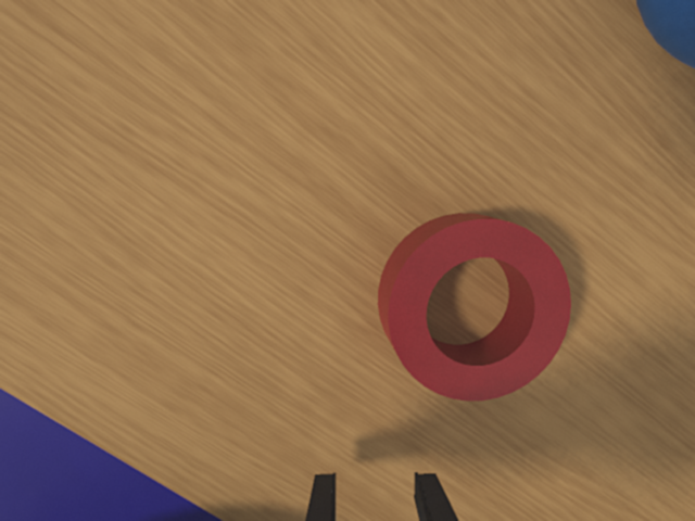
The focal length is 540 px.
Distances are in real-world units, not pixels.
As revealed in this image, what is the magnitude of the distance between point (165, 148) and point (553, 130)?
11.7 cm

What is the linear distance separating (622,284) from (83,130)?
6.82 inches

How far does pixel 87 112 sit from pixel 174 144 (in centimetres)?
2.5

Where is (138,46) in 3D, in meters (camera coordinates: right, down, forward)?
(-0.058, -0.060, 0.150)

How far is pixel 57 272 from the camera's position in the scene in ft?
0.519

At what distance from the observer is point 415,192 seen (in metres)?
0.165

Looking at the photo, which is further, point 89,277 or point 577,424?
point 577,424

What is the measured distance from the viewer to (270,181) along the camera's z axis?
0.525ft

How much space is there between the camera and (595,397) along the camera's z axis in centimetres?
18.3

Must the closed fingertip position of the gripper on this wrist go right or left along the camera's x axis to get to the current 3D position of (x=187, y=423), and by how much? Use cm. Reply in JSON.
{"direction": "left", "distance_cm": 5.9}

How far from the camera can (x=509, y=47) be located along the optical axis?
0.160 metres

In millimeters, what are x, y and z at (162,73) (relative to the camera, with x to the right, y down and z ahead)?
(-52, -53, 152)

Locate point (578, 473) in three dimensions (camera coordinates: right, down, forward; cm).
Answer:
(8.1, 7.5, 18.8)

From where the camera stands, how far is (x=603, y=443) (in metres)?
0.187

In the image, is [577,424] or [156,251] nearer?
[156,251]

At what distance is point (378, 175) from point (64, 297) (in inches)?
3.96

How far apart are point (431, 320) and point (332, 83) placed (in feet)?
0.260

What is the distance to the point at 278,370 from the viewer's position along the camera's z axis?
0.170 m

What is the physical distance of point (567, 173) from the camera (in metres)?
0.169

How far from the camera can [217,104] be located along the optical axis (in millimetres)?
155

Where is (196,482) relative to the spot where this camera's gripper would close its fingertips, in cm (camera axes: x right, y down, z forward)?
(-5.7, 0.5, 1.4)

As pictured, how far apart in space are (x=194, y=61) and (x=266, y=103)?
23mm

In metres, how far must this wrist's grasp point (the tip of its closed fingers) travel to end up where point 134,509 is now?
0.080
